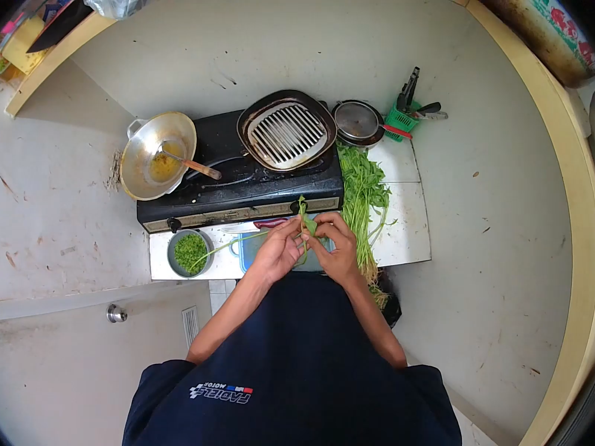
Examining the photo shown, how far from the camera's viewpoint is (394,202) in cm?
80.5

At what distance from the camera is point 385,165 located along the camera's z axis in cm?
82.4

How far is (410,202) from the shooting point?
802mm

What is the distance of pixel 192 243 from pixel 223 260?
0.124m

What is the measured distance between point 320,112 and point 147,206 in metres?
0.653

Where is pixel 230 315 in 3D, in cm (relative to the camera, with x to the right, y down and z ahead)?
(-12.5, 17.2, 38.8)

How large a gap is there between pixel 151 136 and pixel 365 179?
2.502ft

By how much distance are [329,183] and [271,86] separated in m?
0.388

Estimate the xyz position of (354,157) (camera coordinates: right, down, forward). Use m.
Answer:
(0.198, -0.228, 0.757)

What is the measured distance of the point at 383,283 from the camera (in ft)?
3.804

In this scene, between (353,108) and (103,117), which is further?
(353,108)

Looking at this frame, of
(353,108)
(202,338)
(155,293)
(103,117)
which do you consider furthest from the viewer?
(155,293)

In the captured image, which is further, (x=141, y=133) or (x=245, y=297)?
(x=141, y=133)

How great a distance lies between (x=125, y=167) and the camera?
1.948 ft

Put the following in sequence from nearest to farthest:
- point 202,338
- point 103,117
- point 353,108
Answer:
1. point 202,338
2. point 103,117
3. point 353,108

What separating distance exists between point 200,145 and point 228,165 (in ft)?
0.474

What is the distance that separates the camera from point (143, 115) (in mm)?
667

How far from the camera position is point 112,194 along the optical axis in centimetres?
56.2

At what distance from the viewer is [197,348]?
0.373 metres

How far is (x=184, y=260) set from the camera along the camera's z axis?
2.403 feet

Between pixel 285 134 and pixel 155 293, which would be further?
pixel 155 293

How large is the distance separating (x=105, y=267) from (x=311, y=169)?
2.344 ft

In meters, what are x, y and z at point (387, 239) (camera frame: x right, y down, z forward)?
(0.322, 0.057, 0.773)
